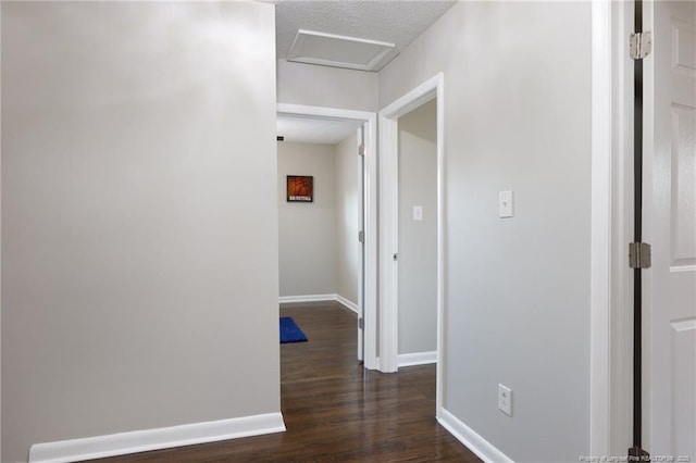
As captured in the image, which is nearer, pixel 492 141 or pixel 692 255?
pixel 692 255

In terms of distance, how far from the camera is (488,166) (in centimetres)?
217

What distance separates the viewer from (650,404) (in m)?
1.53

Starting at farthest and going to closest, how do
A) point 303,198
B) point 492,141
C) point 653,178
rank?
point 303,198 > point 492,141 > point 653,178

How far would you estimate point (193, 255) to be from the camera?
7.68 ft

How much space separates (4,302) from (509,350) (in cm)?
241

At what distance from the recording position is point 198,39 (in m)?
2.33

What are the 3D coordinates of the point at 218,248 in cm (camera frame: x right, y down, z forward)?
(-72, 9, 238)

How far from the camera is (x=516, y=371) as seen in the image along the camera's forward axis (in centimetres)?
198

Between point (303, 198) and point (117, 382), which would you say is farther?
point (303, 198)

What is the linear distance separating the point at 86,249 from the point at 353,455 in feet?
5.59

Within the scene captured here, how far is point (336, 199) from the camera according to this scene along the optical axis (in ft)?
21.7

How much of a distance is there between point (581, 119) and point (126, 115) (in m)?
2.11

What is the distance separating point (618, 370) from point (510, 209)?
2.59ft

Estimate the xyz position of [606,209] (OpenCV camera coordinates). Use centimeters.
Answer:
(91, -8, 153)

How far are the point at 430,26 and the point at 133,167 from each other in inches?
76.6

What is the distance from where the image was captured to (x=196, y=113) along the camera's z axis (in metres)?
2.33

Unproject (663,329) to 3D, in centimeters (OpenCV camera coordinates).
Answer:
(114, 35, 155)

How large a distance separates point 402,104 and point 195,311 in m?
1.96

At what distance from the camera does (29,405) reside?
210 cm

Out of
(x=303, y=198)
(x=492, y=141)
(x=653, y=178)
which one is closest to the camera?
(x=653, y=178)

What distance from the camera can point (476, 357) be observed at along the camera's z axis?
2268 mm

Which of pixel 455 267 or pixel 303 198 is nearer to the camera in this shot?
pixel 455 267
